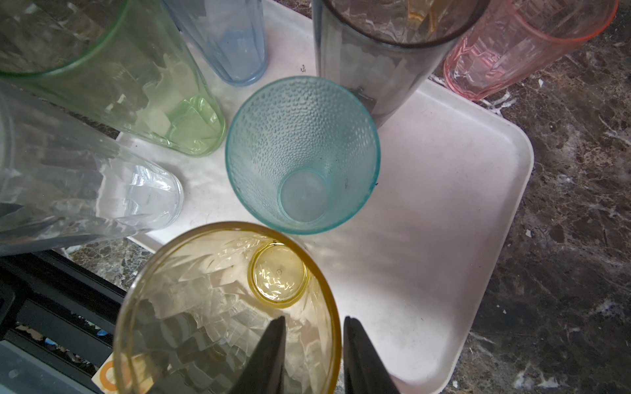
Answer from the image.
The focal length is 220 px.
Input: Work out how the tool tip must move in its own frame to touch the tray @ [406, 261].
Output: 0.093m to the right; 0.061m down; 0.112m forward.
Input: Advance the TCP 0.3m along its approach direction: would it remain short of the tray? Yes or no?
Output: No.
